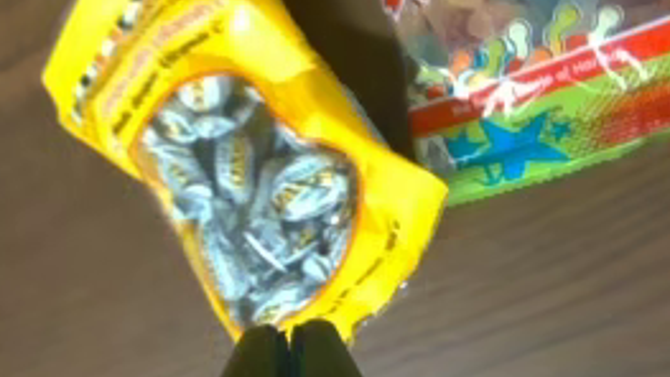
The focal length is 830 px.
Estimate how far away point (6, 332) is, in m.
0.334
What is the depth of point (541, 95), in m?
0.242
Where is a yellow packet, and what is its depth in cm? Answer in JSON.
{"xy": [192, 85], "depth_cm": 26.1}
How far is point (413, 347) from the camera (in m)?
0.269
